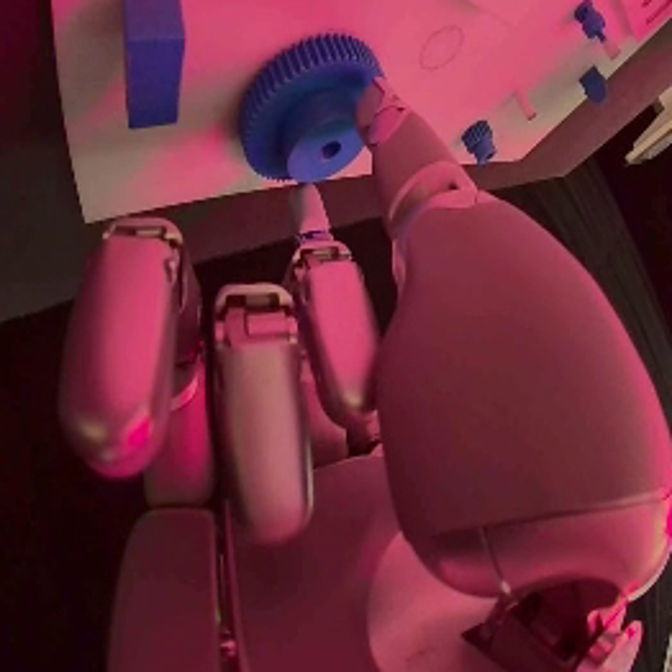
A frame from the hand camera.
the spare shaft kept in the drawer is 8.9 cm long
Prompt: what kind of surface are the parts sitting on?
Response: a flat, pale board or tabletop under pink light

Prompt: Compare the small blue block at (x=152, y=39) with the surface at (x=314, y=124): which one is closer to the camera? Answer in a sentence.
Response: The closer one is the small blue block at (x=152, y=39).

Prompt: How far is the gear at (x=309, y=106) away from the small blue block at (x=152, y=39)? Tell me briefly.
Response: Approximately 0.063 m.

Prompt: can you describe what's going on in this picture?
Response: a robot hand reaches its thumb and a finger toward a big blue gear on a pale surface with other blue parts, all lit in pink.

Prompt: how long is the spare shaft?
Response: 8.9 cm

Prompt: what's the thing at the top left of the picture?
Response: a blue rectangular block

